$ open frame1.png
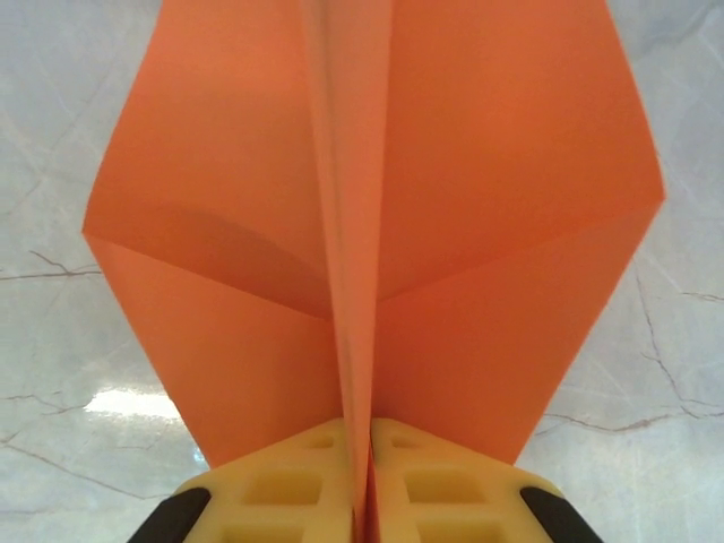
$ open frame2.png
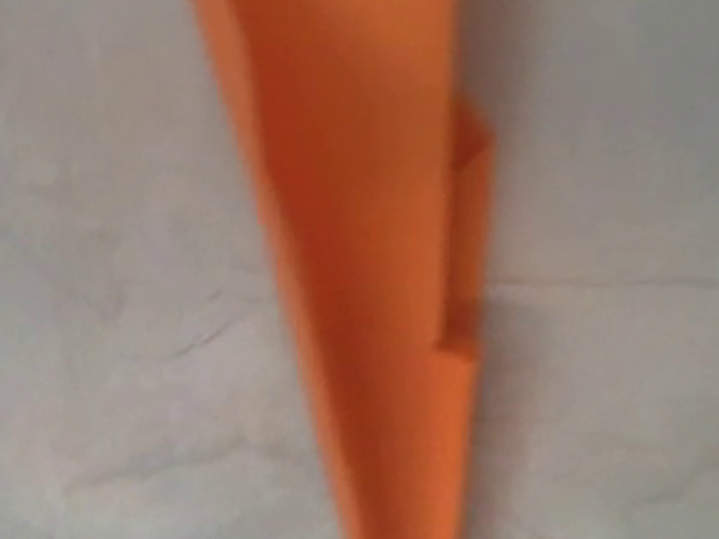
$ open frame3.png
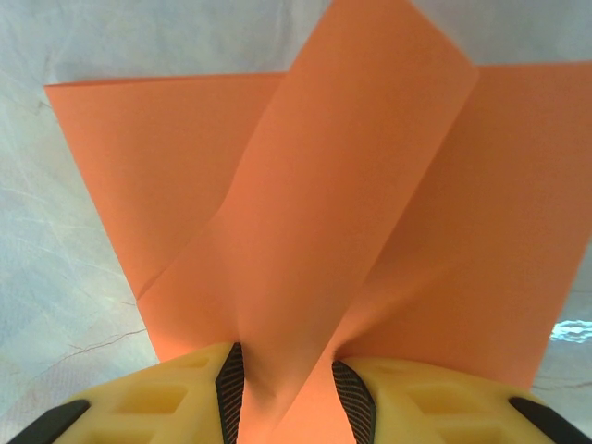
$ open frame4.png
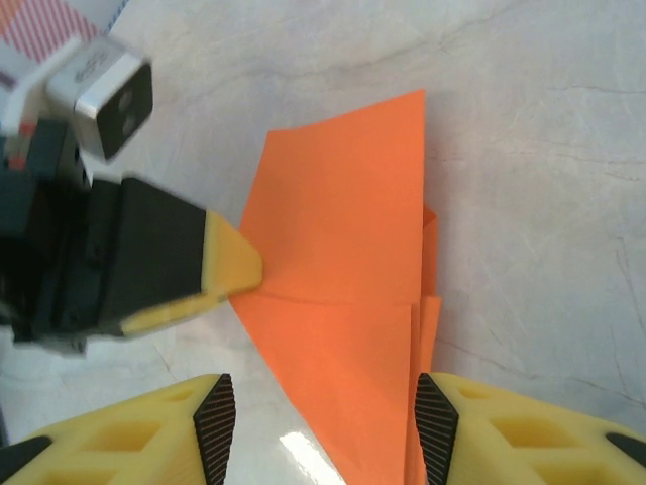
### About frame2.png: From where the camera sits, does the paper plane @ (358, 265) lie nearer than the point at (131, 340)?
Yes

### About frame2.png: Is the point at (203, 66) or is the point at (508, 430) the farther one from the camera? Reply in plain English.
Of the point at (203, 66) and the point at (508, 430), the one farther from the camera is the point at (203, 66).

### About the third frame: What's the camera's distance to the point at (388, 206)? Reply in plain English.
Measured from the camera, the point at (388, 206) is 0.061 m away.

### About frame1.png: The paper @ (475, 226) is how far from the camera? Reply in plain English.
Relative to the camera, the paper @ (475, 226) sits at a depth of 0.084 m.

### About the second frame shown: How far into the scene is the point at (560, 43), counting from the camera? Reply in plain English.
The point at (560, 43) is at a depth of 0.201 m.

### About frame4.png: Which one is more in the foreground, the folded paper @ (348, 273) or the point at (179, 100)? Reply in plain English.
Of the two, the folded paper @ (348, 273) and the point at (179, 100), the one nearest the camera is the folded paper @ (348, 273).

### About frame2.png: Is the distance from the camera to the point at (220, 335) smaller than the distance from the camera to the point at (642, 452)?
No

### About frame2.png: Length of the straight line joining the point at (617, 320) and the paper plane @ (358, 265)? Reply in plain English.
The 3D distance between the point at (617, 320) and the paper plane @ (358, 265) comes to 0.051 m.

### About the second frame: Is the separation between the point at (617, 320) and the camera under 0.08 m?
No

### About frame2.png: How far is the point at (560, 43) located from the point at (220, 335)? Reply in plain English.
A straight line from the point at (560, 43) to the point at (220, 335) would be 0.103 m long.

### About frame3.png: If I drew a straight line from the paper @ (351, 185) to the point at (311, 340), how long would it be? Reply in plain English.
Measured point to point, the paper @ (351, 185) and the point at (311, 340) are 0.040 m apart.

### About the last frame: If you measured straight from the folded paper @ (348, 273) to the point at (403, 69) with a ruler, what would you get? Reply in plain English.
Taking depth into account, the folded paper @ (348, 273) and the point at (403, 69) are 0.124 m apart.

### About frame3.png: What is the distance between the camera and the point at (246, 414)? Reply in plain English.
In camera coordinates, the point at (246, 414) has a depth of 0.105 m.

